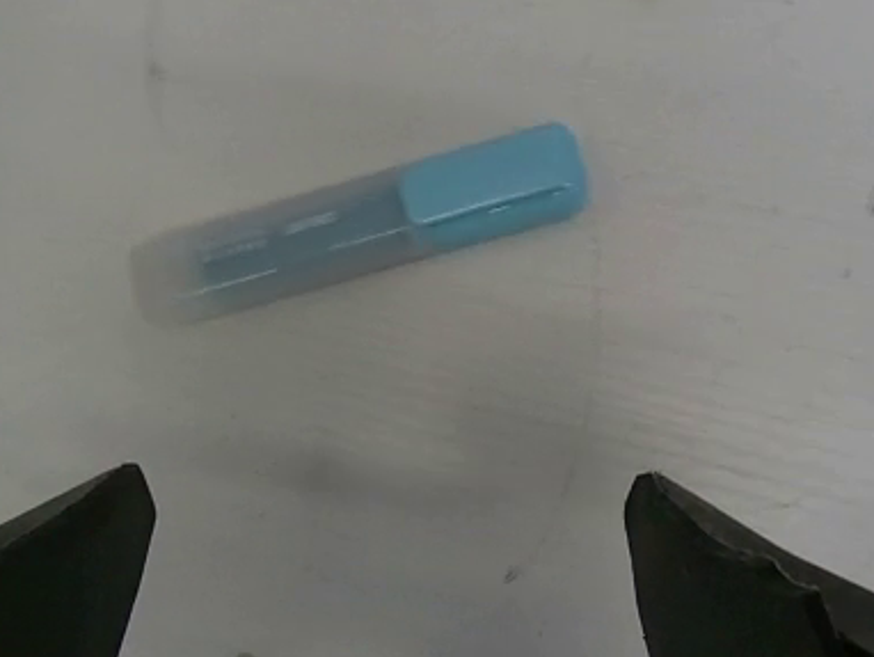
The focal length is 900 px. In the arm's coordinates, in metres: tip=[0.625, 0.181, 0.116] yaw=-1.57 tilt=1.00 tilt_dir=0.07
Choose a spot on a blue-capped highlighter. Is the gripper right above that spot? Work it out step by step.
Blue-capped highlighter: pixel (367, 223)
Going straight down, the gripper lands at: (436, 494)
Offset right in the image ≈ -0.016 m
Offset up in the image ≈ 0.069 m
Image right, in the arm's axes = (cos(yaw), sin(yaw)) = (cos(-1.57), sin(-1.57)) = (0.001, -1.000)
Image up, in the arm's axes = (-sin(yaw), cos(yaw)) = (1.000, 0.001)
Move = offset right * image right + offset up * image up = -0.016 * (0.001, -1.000) + 0.069 * (1.000, 0.001) = (0.069, 0.016) m
Goal = tip + move = (0.625, 0.181) + (0.069, 0.016) = (0.694, 0.197) m
Distance to move = sqrt(0.069^2 + 0.016^2) = 0.071 m
Lined up (within 0.02 m)? 0.071 >= 0.02, so no
